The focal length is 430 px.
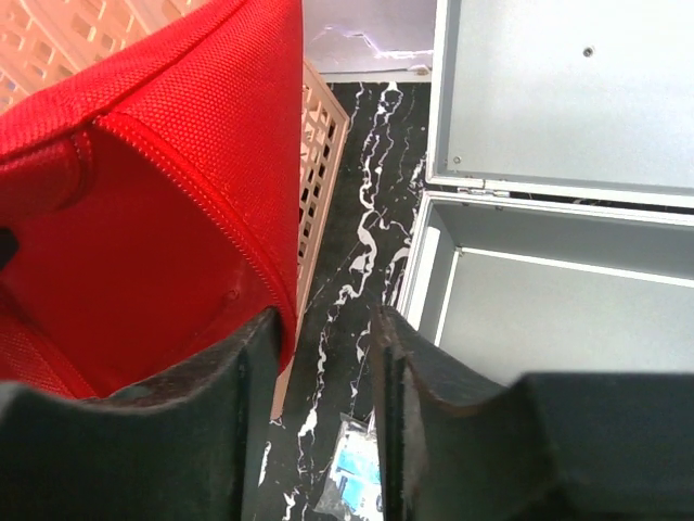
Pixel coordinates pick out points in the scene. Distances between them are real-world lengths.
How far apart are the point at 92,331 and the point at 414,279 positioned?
0.179 meters

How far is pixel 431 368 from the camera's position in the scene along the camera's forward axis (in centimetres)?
8.7

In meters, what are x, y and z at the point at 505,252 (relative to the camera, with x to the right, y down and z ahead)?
(0.134, -0.010, 0.360)

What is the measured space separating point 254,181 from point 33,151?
5.1 centimetres

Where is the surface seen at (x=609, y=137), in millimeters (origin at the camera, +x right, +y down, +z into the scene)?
(156, -76, 252)

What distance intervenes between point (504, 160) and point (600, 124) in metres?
0.057

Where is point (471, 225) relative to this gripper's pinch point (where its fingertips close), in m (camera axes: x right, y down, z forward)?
(0.098, -0.045, 0.161)

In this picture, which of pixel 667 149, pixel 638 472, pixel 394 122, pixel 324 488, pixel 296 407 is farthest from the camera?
pixel 394 122

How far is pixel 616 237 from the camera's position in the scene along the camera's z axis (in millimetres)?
265

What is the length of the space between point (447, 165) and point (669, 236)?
0.137m

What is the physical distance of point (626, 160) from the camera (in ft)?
0.820

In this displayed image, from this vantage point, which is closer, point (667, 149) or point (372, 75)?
point (667, 149)

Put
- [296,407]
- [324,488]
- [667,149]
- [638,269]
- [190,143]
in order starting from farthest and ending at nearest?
[296,407]
[324,488]
[638,269]
[667,149]
[190,143]

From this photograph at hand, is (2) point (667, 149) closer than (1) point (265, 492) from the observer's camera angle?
Yes

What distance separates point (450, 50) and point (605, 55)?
3.51 inches

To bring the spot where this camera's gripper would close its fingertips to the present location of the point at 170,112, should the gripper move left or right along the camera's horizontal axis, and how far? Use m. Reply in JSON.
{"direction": "left", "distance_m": 0.034}

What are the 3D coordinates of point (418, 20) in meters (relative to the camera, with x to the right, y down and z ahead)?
(0.067, -0.234, 0.405)

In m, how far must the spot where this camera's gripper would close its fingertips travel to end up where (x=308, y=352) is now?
0.276

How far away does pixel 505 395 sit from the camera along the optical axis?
41mm

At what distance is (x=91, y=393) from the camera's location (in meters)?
0.187

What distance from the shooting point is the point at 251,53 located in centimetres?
12.3

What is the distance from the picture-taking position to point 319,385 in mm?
402

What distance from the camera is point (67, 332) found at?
0.178 meters

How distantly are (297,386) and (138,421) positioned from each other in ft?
1.244

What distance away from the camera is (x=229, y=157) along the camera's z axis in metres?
0.111

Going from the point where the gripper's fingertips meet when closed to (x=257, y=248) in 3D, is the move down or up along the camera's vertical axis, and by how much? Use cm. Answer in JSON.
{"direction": "up", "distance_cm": 2.1}

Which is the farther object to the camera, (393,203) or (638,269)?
(393,203)
